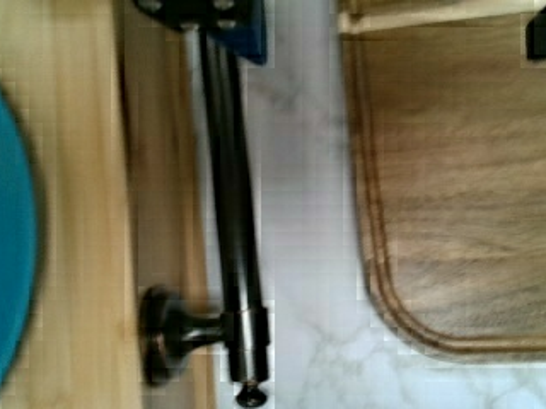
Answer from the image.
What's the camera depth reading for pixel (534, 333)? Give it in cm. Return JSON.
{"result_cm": 31.4}
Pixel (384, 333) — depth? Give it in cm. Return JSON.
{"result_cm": 34.1}
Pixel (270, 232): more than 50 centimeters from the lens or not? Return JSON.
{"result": false}
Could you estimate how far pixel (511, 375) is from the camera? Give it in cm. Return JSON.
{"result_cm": 32.9}
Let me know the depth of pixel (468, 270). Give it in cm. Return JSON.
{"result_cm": 32.4}
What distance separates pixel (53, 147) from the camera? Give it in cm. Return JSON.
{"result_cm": 24.9}
